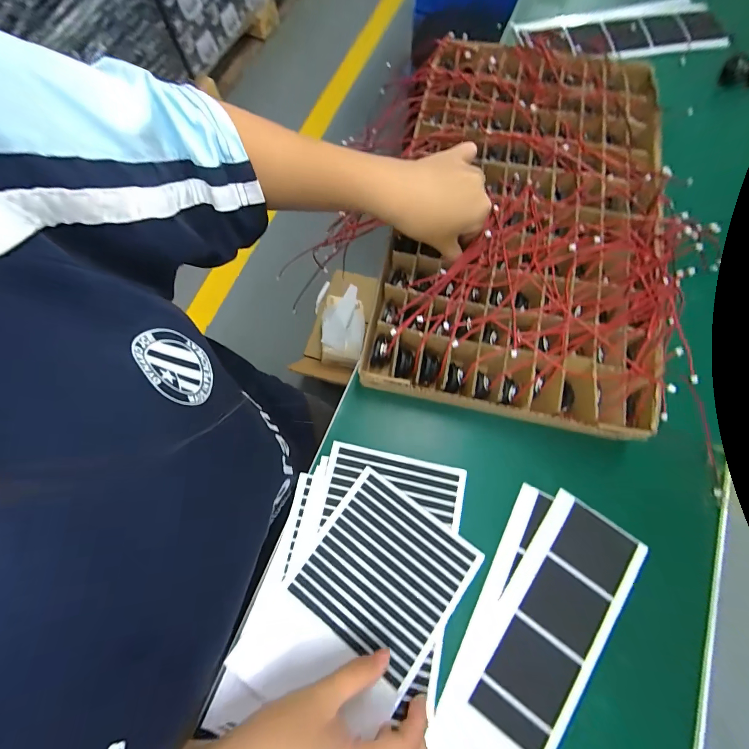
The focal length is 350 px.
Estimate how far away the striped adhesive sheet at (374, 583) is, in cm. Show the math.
Opposite edges: (322, 527), (447, 623)
Real span ≈ 13.1 cm
Span in the image = √((447 - 322)² + (623 - 527)²) = 158 px
Depth = focal length × real span / span in the image = 350 × 13.1 / 158 = 29.0 cm
